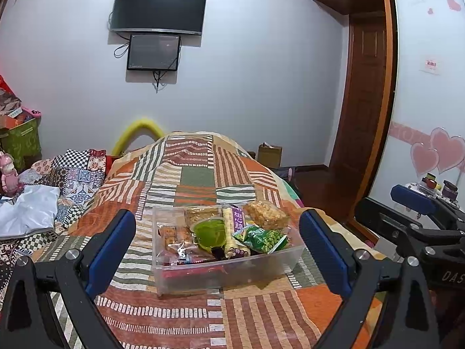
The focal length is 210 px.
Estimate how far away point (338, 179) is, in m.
2.125
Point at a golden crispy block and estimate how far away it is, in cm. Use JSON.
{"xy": [266, 213], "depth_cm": 34.2}
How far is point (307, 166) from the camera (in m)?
2.357
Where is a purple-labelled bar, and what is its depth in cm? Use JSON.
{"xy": [236, 229], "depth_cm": 32.0}
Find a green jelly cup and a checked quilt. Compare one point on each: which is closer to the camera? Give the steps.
Green jelly cup: pixel (209, 232), depth ≈ 28.9 cm
Checked quilt: pixel (77, 173), depth ≈ 88.0 cm
Compare the depths: 28.9 < 88.0
Closer: green jelly cup
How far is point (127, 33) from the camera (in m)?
1.312
